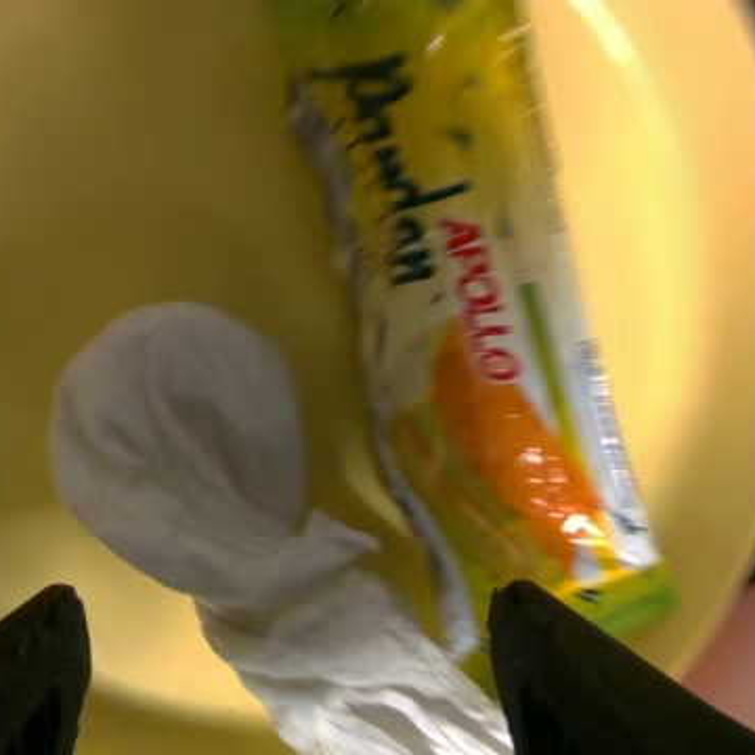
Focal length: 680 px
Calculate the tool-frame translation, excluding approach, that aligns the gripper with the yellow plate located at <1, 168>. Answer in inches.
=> Move 2 in to the left and 2 in up.
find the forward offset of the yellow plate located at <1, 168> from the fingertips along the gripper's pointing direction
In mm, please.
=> 44 mm.
